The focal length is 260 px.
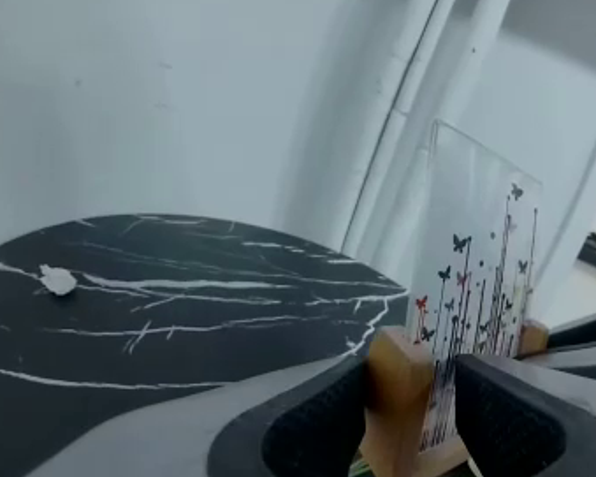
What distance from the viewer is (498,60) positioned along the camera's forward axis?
586mm

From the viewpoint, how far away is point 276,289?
0.438m

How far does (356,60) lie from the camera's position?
0.805 metres

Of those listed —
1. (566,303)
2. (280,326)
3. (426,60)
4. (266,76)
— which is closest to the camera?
(280,326)

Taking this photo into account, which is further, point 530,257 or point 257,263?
point 257,263

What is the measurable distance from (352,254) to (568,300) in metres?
1.066

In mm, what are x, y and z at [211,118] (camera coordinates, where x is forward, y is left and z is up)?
(613, 210, 268)

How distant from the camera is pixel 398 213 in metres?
0.684

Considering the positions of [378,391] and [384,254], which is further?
[384,254]

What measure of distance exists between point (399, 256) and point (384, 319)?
1.217 feet

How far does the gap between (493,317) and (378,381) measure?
6.2cm

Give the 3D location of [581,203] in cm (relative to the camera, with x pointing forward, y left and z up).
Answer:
(54.0, -91.4, 11.7)

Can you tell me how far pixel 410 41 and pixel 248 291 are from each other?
27.67 inches

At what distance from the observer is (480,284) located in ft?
0.318

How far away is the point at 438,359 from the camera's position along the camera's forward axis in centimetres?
9.6

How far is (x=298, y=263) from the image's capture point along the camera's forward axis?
0.526 m

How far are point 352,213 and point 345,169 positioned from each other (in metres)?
0.129

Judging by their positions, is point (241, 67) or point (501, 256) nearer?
point (501, 256)

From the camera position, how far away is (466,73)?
502 millimetres

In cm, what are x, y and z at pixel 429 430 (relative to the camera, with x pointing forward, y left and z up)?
(9.7, -5.3, -9.1)

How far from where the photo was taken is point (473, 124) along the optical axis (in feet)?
2.237

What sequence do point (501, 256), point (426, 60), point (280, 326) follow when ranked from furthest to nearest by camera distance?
point (426, 60)
point (280, 326)
point (501, 256)

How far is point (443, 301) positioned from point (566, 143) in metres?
0.964
